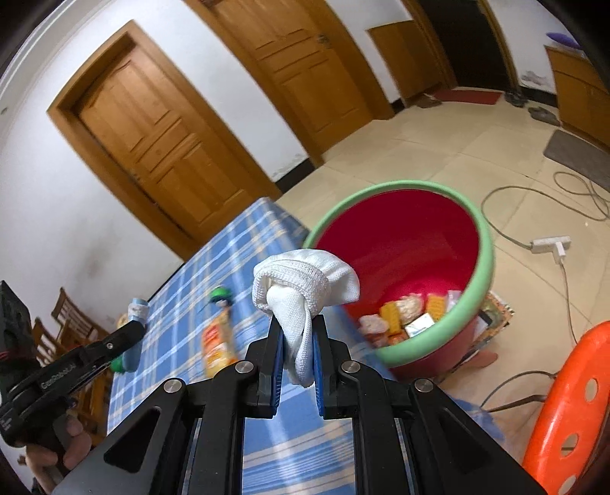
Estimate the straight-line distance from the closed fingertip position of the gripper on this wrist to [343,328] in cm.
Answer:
7.2

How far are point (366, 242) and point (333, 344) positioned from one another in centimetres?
29.4

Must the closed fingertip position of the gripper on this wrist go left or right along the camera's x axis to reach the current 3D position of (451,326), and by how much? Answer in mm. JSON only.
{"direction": "right", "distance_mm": 115}

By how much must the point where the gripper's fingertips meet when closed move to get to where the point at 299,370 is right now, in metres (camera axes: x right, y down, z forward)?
(-0.001, 0.012, -0.034)

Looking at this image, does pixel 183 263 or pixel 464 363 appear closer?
pixel 464 363

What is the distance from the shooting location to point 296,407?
162mm

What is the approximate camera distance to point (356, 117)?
6.249ft

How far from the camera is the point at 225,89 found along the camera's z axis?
127.6cm

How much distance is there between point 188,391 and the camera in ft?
0.21

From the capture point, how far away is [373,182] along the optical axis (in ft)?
4.25

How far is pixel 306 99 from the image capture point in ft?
5.53

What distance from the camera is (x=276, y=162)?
1704 millimetres

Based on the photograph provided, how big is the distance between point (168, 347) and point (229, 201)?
1.80 m

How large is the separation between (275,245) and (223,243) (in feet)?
0.55

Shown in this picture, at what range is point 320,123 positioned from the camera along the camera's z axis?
1839 mm

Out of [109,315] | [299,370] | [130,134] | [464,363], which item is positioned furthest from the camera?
[109,315]

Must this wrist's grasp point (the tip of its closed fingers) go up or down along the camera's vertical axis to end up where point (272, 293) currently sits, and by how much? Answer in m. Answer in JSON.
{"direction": "up", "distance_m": 0.021}

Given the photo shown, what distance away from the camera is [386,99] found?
5.447 ft

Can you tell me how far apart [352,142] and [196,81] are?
137.2 cm

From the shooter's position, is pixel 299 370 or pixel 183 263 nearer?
pixel 299 370

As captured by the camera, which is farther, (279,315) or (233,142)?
(233,142)

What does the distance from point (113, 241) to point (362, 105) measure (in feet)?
8.32

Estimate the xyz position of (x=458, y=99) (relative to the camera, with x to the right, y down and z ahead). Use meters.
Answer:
(1.453, -1.487, 1.410)

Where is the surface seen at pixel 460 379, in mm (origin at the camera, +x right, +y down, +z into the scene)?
(426, 317, 460)

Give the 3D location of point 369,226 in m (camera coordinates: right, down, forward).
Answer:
(0.106, -0.052, 0.348)

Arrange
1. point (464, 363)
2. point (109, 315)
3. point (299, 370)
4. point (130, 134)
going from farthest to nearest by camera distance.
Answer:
point (109, 315), point (130, 134), point (464, 363), point (299, 370)

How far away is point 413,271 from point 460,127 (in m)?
1.52
